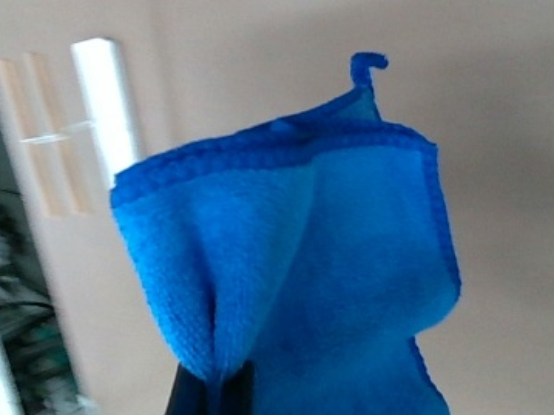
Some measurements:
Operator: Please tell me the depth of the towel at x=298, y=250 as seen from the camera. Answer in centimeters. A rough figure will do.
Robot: Approx. 17 cm
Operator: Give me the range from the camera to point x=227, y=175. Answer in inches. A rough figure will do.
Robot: Approx. 6 in
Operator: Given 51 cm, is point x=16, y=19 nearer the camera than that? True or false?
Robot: False
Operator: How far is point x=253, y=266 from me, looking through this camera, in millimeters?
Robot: Approx. 152 mm
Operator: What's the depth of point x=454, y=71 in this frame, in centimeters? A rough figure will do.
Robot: Approx. 46 cm
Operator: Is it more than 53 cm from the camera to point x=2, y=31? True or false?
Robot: True
